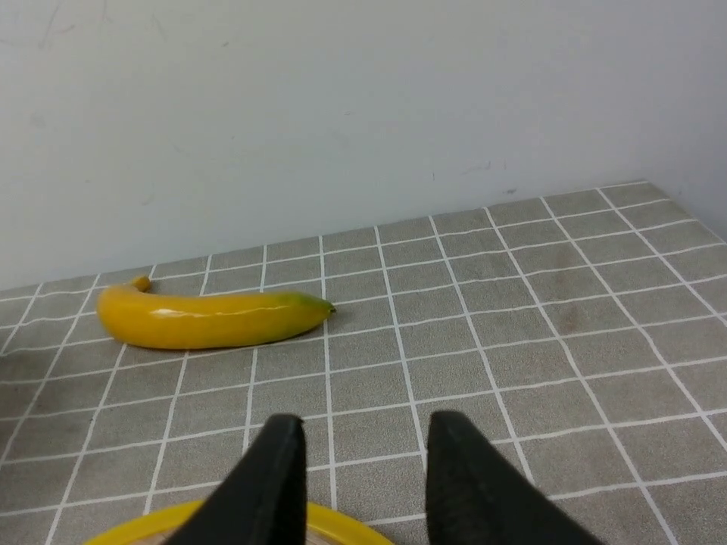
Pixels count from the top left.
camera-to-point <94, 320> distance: 52.8 centimetres
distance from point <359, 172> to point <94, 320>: 24.5 centimetres
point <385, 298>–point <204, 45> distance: 23.3 centimetres
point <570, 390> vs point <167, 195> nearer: Point <570, 390>
